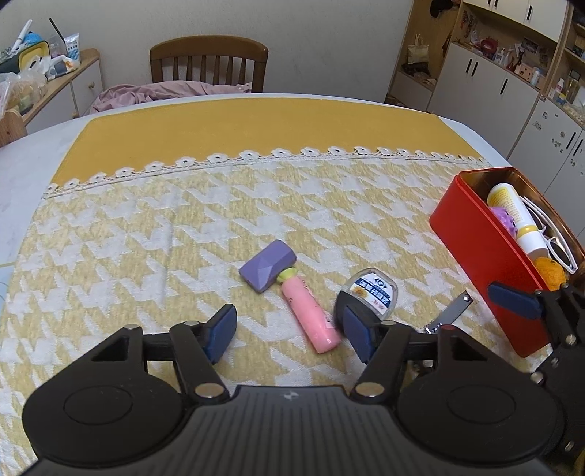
**Which way along the image's horizontal axis does the printed label at x=370, y=286 need to go to meet the white-and-yellow bottle at x=502, y=195? Reply with left or right.**
right

**Relative to the white-and-yellow bottle at x=502, y=195, tell me if the yellow cap at x=285, y=275 is right or left in the image.**
left

**can you tell me if the printed label at x=370, y=286 is down or up from the white-and-yellow bottle at x=502, y=195 in the picture?**
down

